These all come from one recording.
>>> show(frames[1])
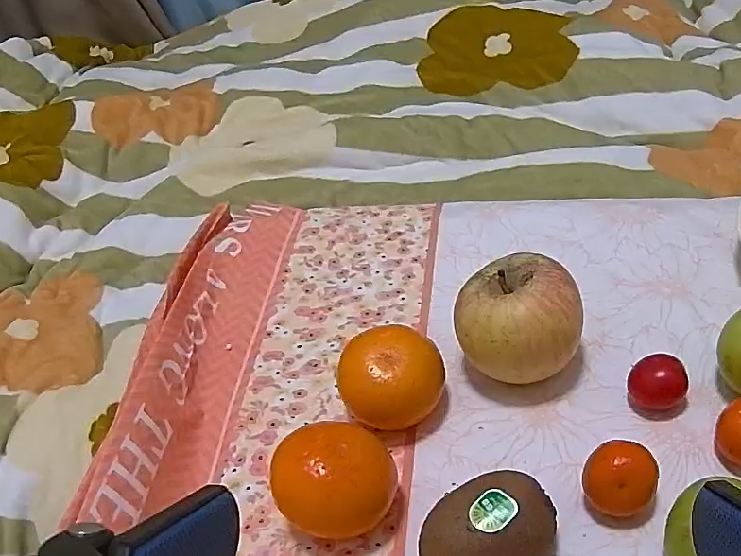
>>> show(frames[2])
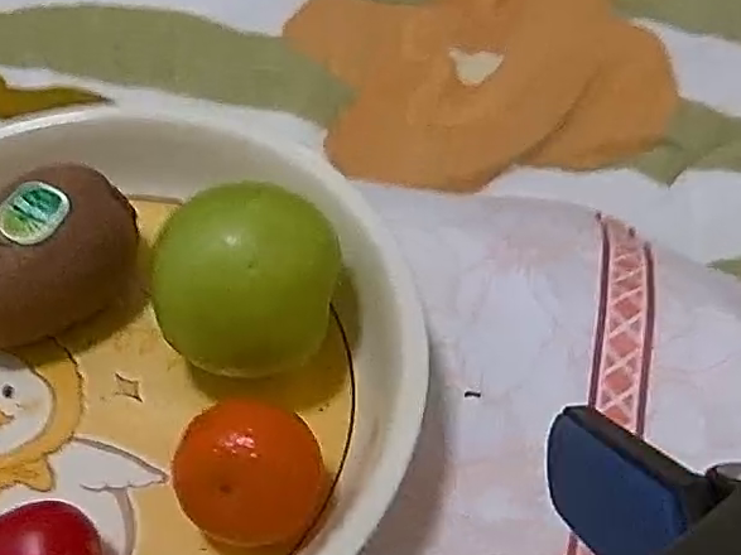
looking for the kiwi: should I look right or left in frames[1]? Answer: Right
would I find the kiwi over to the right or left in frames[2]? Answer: Left
